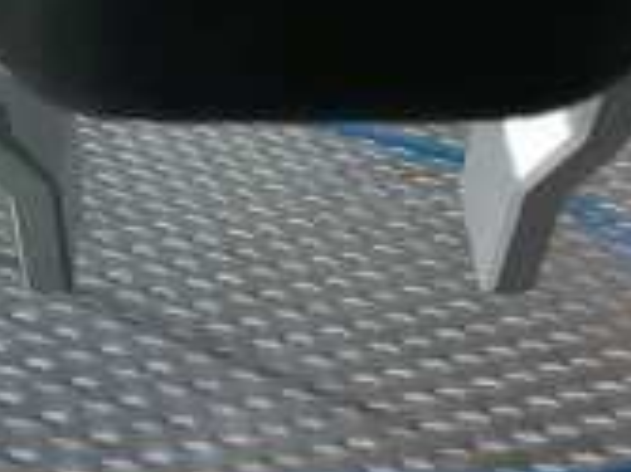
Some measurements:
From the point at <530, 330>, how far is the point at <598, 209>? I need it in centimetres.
About 9.8 cm, straight-line.
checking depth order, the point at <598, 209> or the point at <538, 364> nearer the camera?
The point at <538, 364> is nearer.
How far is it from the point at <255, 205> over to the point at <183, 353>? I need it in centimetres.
10.2 cm or so.
